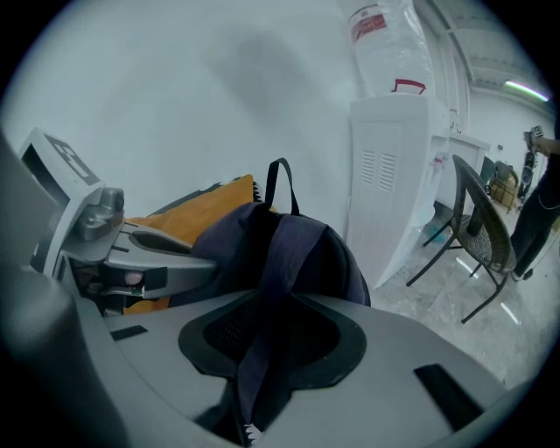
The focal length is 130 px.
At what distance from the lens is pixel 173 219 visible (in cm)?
24.4

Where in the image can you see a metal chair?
(479, 235)

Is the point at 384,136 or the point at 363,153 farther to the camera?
the point at 363,153

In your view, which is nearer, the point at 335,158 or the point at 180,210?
the point at 180,210

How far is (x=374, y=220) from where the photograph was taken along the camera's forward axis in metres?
0.45

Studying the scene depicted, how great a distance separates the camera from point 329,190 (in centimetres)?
52.1

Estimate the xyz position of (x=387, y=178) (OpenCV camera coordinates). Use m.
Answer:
(0.356, -0.142, 0.336)

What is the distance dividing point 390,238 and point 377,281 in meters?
0.27

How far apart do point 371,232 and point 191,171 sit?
710mm

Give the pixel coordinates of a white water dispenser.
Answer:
(395, 174)

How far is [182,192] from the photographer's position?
37.4 centimetres

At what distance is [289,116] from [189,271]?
46.8cm

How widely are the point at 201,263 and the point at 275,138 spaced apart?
1.350 feet

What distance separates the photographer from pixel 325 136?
40.7 cm

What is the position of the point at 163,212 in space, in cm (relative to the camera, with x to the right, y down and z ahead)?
(-38.2, -3.4, 36.4)

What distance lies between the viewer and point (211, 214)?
24.9 cm

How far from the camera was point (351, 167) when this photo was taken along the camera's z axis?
0.49m

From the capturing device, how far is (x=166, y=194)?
0.36 metres

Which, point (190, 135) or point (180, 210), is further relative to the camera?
point (190, 135)
